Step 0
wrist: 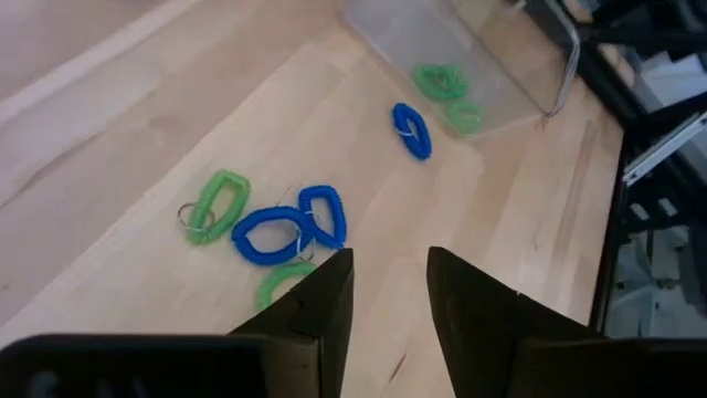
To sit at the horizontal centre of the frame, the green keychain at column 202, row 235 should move right.
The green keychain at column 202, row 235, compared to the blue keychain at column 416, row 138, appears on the left side in the image.
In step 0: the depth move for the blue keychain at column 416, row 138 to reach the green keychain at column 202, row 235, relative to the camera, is closer
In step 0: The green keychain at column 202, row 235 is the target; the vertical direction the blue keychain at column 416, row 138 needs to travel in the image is down.
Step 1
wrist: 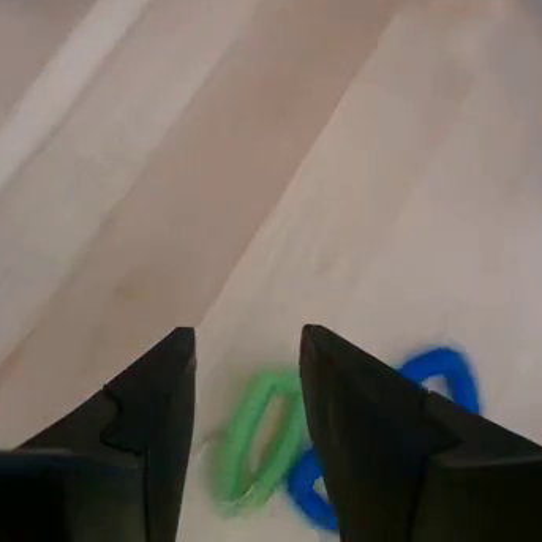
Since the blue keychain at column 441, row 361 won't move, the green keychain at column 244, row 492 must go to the right in the image to meet it.
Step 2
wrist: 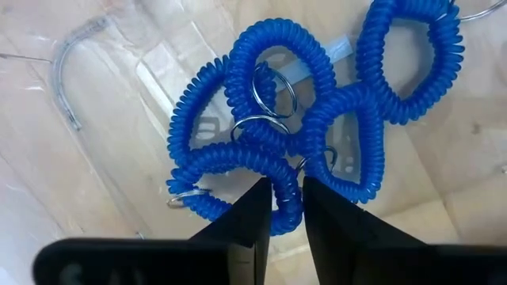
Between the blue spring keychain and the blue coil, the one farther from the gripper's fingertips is the blue coil.
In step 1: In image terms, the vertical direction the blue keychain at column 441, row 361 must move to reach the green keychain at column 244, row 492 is down.
